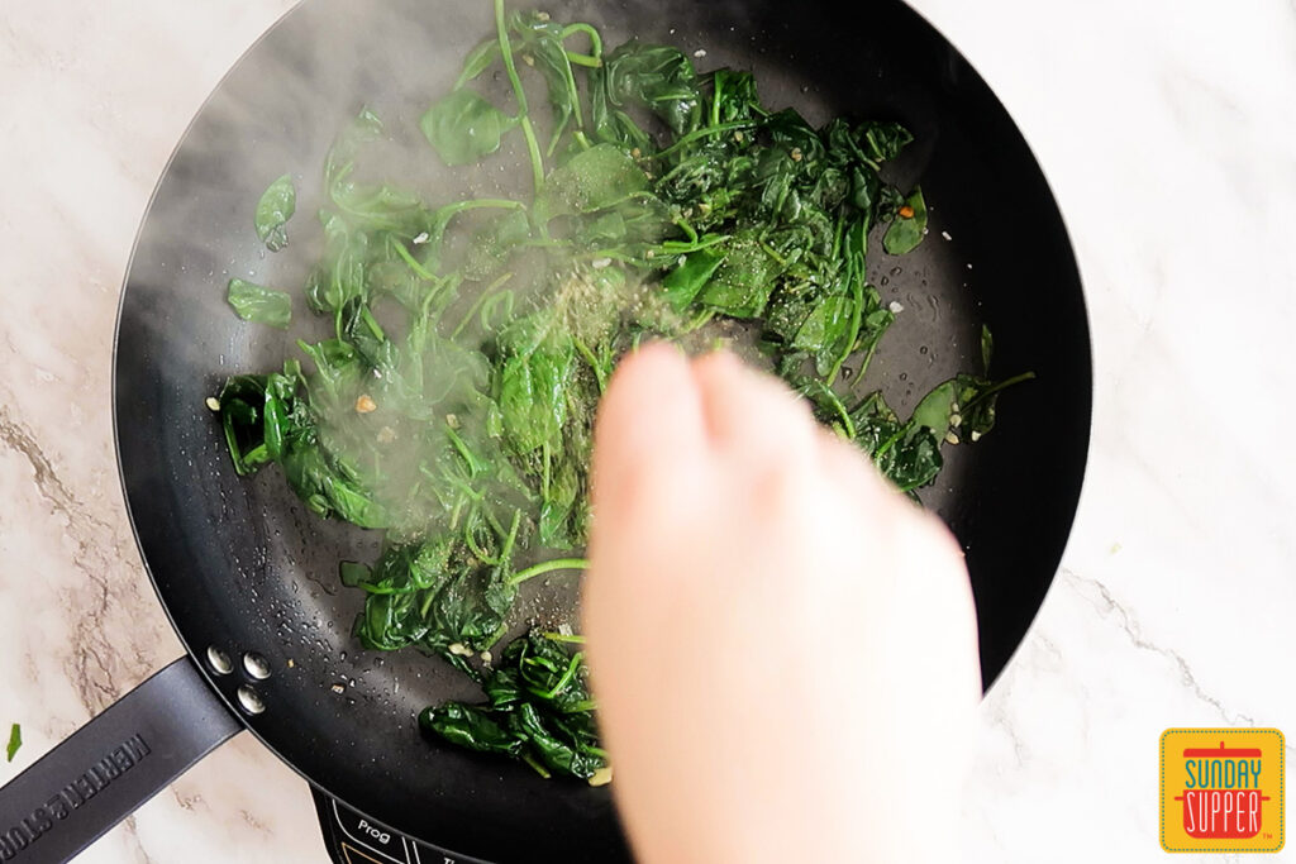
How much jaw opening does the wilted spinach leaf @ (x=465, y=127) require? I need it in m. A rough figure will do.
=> 0.02
